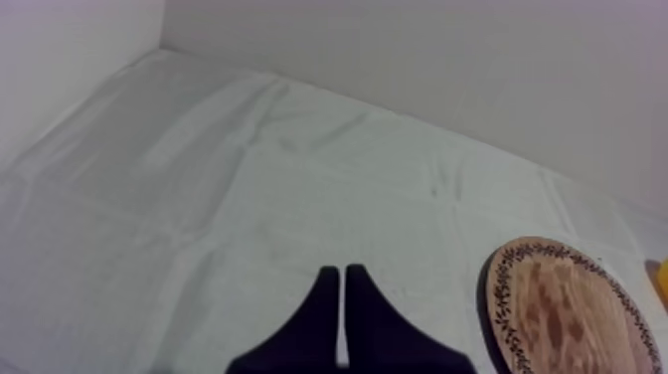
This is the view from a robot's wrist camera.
What's the range from the camera to the spot at (528, 19)? A rough figure will do.
0.53 metres

Who's closer to the camera, the spot at (379, 115) or the spot at (202, 329)?
the spot at (202, 329)

what is distance of the spot at (226, 127) to the camera
A rough figure will do.
0.50 metres

Does the spot at (95, 208) lie beyond 0.5 metres of the camera? Reply YES or NO.
NO

Which is farther out, the spot at (76, 271) or the spot at (479, 146)?
the spot at (479, 146)

